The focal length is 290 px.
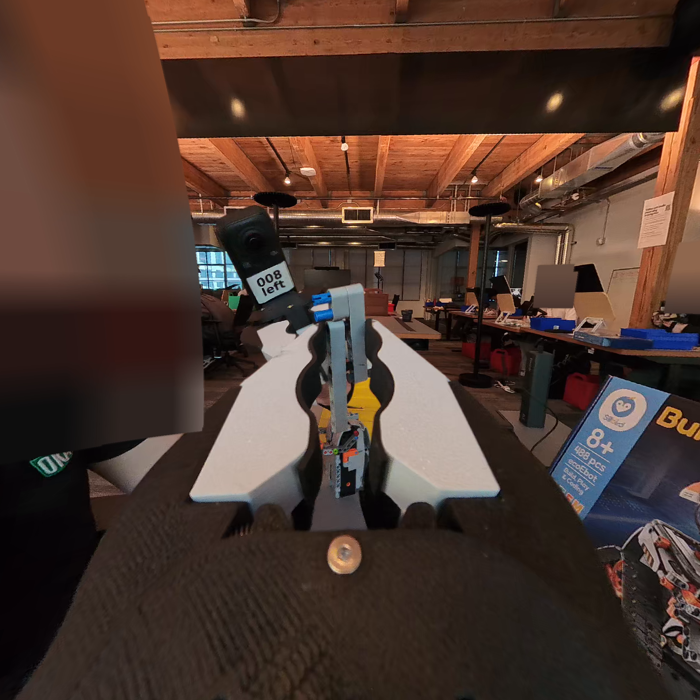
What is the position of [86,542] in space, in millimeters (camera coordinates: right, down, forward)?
(-277, 202, 308)

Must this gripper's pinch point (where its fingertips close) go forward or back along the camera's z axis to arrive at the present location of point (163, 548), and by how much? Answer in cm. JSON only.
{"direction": "back", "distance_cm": 9.9}

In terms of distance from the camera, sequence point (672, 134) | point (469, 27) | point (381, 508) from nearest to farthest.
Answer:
point (381, 508), point (469, 27), point (672, 134)

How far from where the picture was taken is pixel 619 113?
2.444m

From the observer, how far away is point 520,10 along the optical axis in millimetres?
2336

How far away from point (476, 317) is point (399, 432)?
440.3cm

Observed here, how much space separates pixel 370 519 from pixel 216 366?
13.048 ft

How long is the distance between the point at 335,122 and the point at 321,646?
326.5 centimetres

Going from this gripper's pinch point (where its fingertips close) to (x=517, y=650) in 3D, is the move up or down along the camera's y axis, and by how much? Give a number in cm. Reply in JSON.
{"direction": "down", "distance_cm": 5.4}

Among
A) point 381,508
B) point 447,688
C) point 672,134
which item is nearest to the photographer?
point 447,688

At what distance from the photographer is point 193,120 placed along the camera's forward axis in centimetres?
264.5

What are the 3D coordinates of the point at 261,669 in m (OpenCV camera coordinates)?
(-0.012, 0.042, 0.039)

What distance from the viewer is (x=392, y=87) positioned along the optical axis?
2.496 metres

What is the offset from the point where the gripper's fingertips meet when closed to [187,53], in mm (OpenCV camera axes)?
(-1395, -2528, 2366)

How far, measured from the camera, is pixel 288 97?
255.8 centimetres

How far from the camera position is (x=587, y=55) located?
7.788 feet

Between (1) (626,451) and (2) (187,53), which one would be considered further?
(2) (187,53)

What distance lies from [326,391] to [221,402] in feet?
0.545

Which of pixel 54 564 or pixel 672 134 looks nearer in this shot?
pixel 54 564

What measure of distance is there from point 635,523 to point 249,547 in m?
0.345

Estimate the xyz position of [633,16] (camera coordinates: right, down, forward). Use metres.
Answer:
(2.225, -2.618, 2.309)

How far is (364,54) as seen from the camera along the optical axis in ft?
8.047

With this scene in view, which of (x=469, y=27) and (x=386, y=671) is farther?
(x=469, y=27)

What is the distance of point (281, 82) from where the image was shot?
8.310ft

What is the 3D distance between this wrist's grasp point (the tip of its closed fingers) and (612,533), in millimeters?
312

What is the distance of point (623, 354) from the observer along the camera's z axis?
1.733 meters

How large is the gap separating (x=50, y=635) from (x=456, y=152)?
234.74 inches
